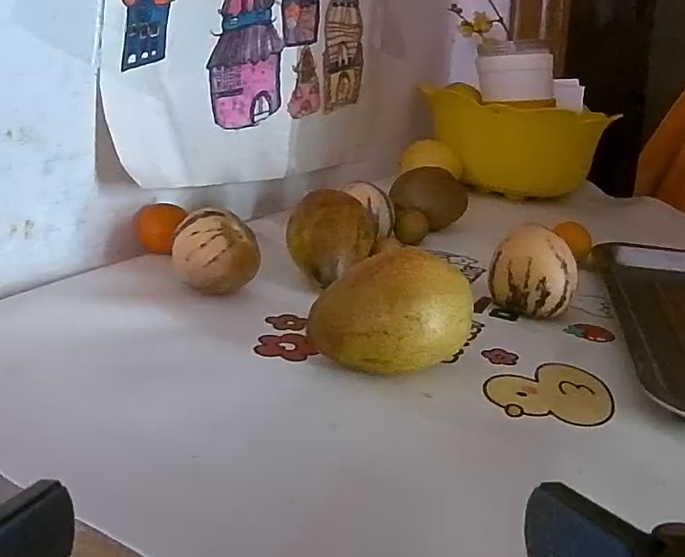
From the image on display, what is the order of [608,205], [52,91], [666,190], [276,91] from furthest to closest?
[666,190]
[608,205]
[276,91]
[52,91]

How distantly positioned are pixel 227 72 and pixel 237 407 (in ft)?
0.907

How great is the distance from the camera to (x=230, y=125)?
0.483m

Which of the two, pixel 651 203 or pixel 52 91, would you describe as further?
pixel 651 203

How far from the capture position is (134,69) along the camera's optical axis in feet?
1.301

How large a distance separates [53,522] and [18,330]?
22.1 centimetres

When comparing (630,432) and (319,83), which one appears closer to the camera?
(630,432)

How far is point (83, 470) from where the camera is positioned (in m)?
0.226

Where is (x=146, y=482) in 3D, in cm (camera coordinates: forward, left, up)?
(22.6, 6.6, -6.9)

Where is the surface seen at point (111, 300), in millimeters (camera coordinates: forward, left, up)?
(361, 122, -11)

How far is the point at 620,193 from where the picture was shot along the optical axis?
41.01 inches

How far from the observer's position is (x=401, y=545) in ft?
0.693

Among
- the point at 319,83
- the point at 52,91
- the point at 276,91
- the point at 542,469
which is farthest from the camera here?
the point at 319,83

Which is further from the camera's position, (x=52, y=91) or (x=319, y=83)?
(x=319, y=83)

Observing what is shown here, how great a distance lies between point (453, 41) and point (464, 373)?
0.613 m

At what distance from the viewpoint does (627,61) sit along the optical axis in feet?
3.205

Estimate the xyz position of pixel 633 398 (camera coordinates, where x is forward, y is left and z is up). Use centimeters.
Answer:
(32.0, -14.1, -5.6)

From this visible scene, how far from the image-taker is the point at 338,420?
10.99 inches

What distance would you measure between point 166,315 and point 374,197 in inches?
7.95

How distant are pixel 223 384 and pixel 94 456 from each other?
0.074 m

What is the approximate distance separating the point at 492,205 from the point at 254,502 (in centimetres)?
53.0

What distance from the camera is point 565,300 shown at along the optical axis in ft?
1.310

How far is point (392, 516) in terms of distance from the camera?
8.81 inches
